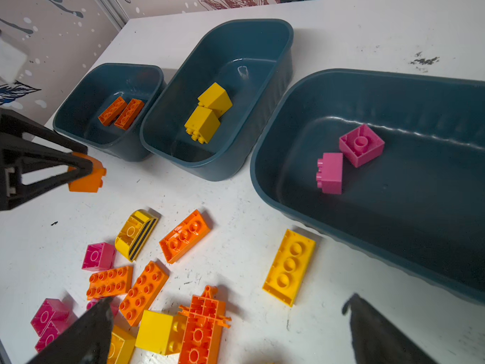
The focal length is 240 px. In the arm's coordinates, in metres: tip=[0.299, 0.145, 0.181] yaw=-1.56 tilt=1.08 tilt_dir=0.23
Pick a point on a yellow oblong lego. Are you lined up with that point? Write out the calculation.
Yellow oblong lego: pixel (295, 252)
Where the gripper would land, going straight down: (295, 325)
Offset right in the picture ≈ 0.011 m
Offset up in the picture ≈ 0.060 m
Picture right, in the arm's axes = (cos(yaw), sin(yaw)) = (cos(-1.56), sin(-1.56)) = (0.011, -1.000)
Picture up, in the arm's axes = (-sin(yaw), cos(yaw)) = (1.000, 0.011)
Move = offset right × picture right + offset up × picture up = 0.011 × (0.011, -1.000) + 0.060 × (1.000, 0.011) = (0.060, -0.010) m
Target = tip + move = (0.299, 0.145) + (0.060, -0.010) = (0.359, 0.135) m
Length of the move = √(0.060² + (-0.010)²) = 0.061 m
Lined up (within 0.02 m)? 0.061 ≥ 0.02, so no
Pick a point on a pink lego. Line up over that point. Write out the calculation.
Pink lego: pixel (361, 145)
Where the gripper would land, going straight down: (295, 325)
Offset right in the picture ≈ 0.098 m
Offset up in the picture ≈ 0.152 m
Picture right, in the arm's axes = (cos(yaw), sin(yaw)) = (cos(-1.56), sin(-1.56)) = (0.011, -1.000)
Picture up, in the arm's axes = (-sin(yaw), cos(yaw)) = (1.000, 0.011)
Move = offset right × picture right + offset up × picture up = 0.098 × (0.011, -1.000) + 0.152 × (1.000, 0.011) = (0.153, -0.096) m
Target = tip + move = (0.299, 0.145) + (0.153, -0.096) = (0.452, 0.049) m
Length of the move = √(0.153² + (-0.096)²) = 0.181 m
Lined up already (within 0.02 m)? 0.181 ≥ 0.02, so no
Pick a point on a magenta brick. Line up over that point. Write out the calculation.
Magenta brick: pixel (99, 258)
Where the gripper would land, going straight down: (295, 325)
Offset right in the picture ≈ -0.252 m
Offset up in the picture ≈ 0.079 m
Picture right, in the arm's axes = (cos(yaw), sin(yaw)) = (cos(-1.56), sin(-1.56)) = (0.011, -1.000)
Picture up, in the arm's axes = (-sin(yaw), cos(yaw)) = (1.000, 0.011)
Move = offset right × picture right + offset up × picture up = -0.252 × (0.011, -1.000) + 0.079 × (1.000, 0.011) = (0.076, 0.253) m
Target = tip + move = (0.299, 0.145) + (0.076, 0.253) = (0.375, 0.398) m
Length of the move = √(0.076² + 0.253²) = 0.264 m
Lined up already (within 0.02 m)? 0.264 ≥ 0.02, so no
